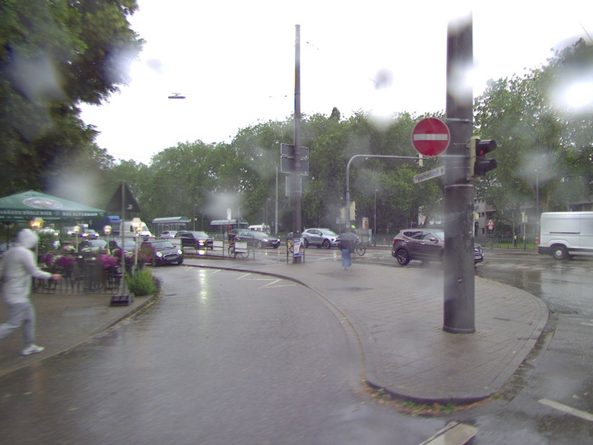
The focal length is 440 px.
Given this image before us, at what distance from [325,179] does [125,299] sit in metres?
60.0

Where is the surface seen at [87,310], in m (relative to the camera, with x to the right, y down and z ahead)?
(-4.59, 1.87, 10.09)

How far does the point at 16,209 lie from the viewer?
51.4ft

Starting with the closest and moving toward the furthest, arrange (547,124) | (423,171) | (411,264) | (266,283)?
1. (423,171)
2. (266,283)
3. (411,264)
4. (547,124)

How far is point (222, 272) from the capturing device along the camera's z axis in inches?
783

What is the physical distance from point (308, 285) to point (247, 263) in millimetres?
10045

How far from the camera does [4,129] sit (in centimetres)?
997

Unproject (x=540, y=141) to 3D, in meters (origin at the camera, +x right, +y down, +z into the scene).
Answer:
(26.58, -8.46, 45.53)

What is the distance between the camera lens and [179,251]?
26.3 m

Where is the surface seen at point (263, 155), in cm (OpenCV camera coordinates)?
(-584, -1167, 8032)

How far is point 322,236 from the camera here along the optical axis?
35.8 m

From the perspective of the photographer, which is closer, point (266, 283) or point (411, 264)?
point (266, 283)

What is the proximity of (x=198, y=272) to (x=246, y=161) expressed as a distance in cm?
5993

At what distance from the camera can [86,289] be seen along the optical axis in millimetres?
13265

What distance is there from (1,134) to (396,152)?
28.1 feet

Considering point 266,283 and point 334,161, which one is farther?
point 334,161

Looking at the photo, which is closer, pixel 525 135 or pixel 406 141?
pixel 406 141

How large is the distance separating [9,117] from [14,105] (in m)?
0.27

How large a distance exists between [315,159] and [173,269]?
50.4 metres

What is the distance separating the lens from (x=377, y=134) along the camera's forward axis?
21.6 feet

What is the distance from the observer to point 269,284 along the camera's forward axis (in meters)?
14.4

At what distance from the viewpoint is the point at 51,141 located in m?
11.6

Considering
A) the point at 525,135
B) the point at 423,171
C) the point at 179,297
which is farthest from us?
the point at 525,135
